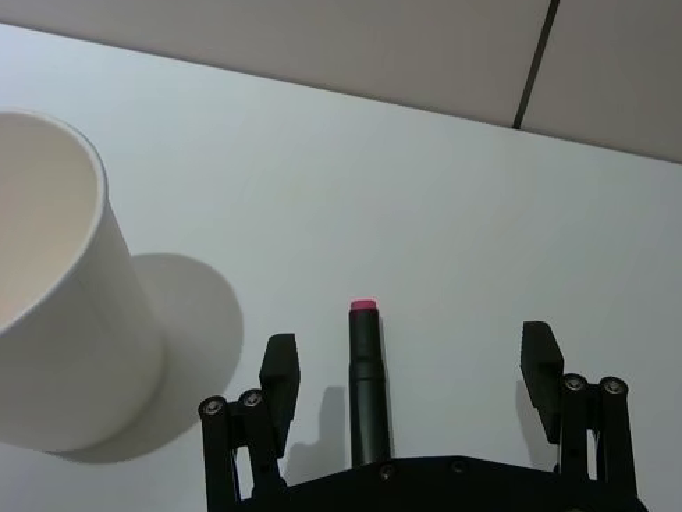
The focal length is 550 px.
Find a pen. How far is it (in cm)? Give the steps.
Location: (366, 384)
Edges: (348, 383), (385, 381)
Size in pixels = √((385 - 348)² + (383 - 381)²) = 37 px
Real size ≈ 1.5 cm
Distance from the camera = focal length × real size / size in pixels = 550 × 1.5 / 37 = 22.3 cm
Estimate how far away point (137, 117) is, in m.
0.333
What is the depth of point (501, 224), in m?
0.298
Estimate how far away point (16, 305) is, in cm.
21.0
